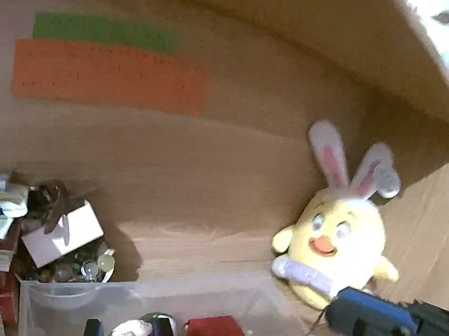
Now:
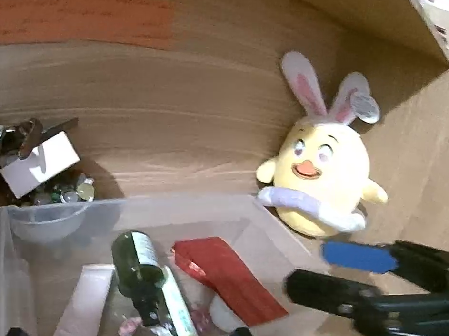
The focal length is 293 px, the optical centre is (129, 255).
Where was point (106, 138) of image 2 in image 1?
[129, 203]
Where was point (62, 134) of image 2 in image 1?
[87, 205]
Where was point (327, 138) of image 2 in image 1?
[346, 214]
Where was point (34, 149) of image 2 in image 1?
[59, 221]
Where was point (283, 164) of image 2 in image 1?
[300, 236]
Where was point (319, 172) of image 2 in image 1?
[334, 249]
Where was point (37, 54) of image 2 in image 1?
[66, 111]
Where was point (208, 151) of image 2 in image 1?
[228, 219]
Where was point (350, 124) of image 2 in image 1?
[370, 198]
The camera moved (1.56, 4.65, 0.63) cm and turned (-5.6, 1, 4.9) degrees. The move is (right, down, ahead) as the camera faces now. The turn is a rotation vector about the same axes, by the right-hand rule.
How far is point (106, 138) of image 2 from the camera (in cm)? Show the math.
Same point in image 1: (129, 203)
Lens distortion: too large to triangulate
Estimated depth ≈ 33.6 cm
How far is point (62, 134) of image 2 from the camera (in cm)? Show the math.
Same point in image 1: (87, 205)
Lens distortion: too large to triangulate
Estimated depth ≈ 25.5 cm
